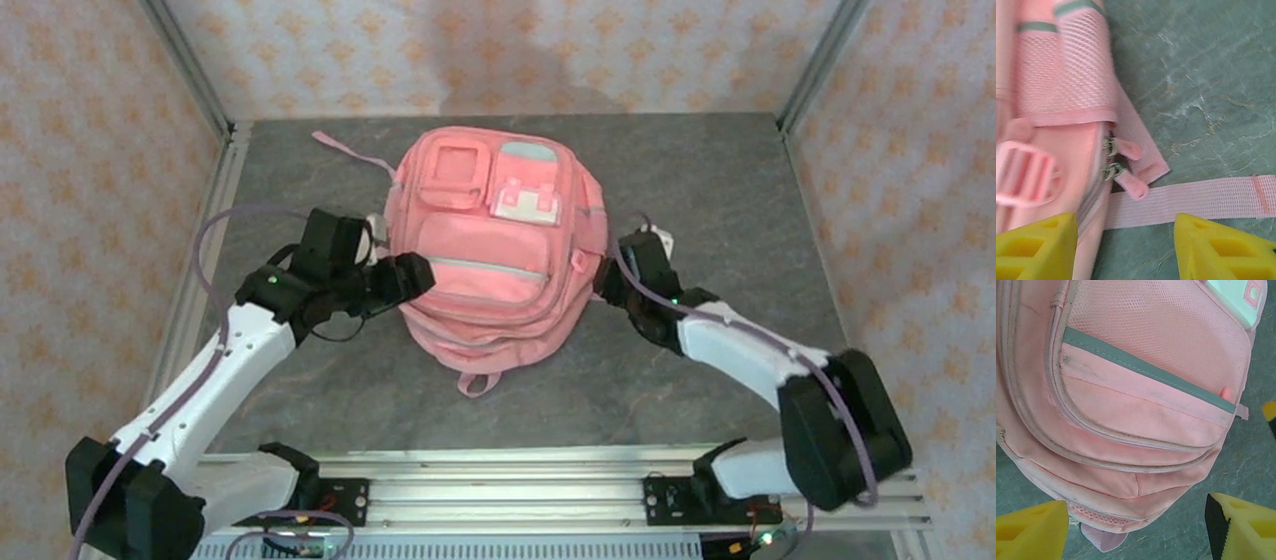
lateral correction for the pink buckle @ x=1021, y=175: left
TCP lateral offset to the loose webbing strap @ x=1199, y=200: 0.050 metres to the right
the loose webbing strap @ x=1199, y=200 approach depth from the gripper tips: 0.051 metres
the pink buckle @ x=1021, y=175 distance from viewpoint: 0.126 metres
